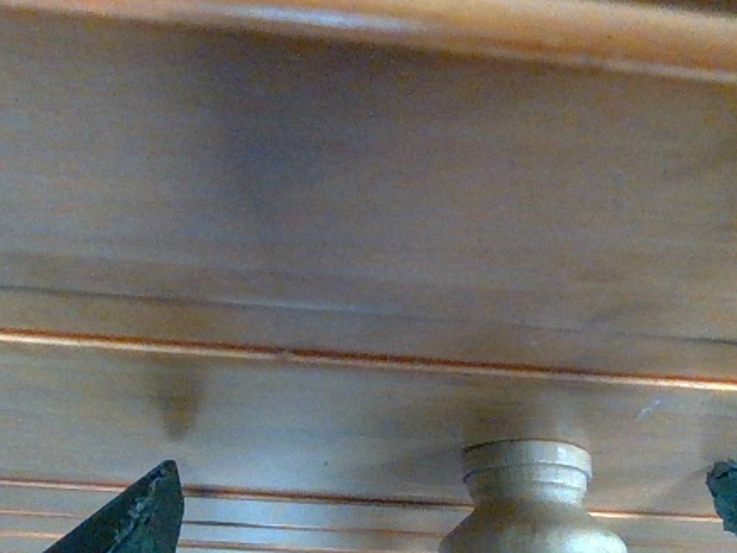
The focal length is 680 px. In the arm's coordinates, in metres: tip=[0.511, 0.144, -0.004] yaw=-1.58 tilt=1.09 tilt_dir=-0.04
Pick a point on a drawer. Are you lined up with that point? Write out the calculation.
Drawer: pixel (272, 399)
Going straight down, the gripper lands at: (444, 475)
Offset right in the picture ~ -0.024 m
Offset up in the picture ~ 0.001 m
Picture right, in the arm's axes = (cos(yaw), sin(yaw)) = (cos(-1.58), sin(-1.58)) = (-0.009, -1.000)
Picture up, in the arm's axes = (-sin(yaw), cos(yaw)) = (1.000, -0.009)
Move = offset right * picture right + offset up * picture up = -0.024 * (-0.009, -1.000) + 0.001 * (1.000, -0.009) = (0.001, 0.024) m
New position = tip + move = (0.511, 0.144) + (0.001, 0.024) = (0.512, 0.168) m
Distance to move = sqrt(0.001**2 + 0.024**2) = 0.024 m
Lined up (within 0.02 m)? 0.024 >= 0.02, so no
